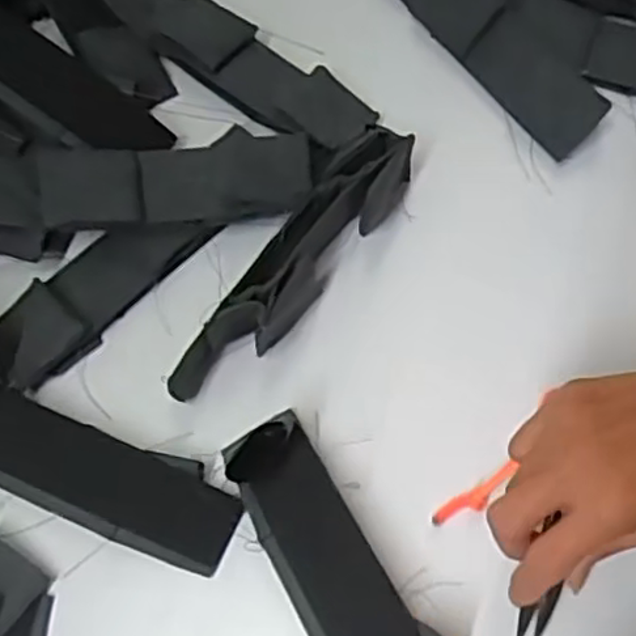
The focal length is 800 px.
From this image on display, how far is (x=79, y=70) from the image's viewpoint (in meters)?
0.52

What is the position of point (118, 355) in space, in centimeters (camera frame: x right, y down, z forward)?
(-11.3, 2.3, 48.2)

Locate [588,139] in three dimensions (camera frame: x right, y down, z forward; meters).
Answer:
(0.173, -0.114, 0.500)

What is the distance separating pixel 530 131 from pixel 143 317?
262mm

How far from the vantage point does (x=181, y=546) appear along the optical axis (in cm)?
42.2

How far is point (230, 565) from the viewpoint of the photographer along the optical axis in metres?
0.42

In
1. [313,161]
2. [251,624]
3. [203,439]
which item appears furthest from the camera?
[313,161]

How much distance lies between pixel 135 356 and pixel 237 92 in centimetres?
17.9

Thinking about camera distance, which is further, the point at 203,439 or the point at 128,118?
the point at 128,118

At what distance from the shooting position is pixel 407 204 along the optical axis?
1.639ft

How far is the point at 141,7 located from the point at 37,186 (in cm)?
15.3

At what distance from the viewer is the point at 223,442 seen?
45.2cm

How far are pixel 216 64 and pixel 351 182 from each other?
14.5 cm

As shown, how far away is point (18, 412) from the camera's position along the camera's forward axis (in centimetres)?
45.7

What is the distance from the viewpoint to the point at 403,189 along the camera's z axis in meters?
0.51

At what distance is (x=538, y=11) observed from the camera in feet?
1.70

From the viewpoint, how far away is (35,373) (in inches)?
18.50

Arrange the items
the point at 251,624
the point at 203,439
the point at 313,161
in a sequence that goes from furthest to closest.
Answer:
the point at 313,161, the point at 203,439, the point at 251,624

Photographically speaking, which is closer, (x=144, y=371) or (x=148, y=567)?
(x=148, y=567)

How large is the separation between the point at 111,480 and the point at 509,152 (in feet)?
1.01

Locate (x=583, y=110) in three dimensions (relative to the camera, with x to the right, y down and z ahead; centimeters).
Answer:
(16.1, -12.6, 47.8)

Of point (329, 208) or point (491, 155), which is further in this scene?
point (491, 155)

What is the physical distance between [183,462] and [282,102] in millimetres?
231
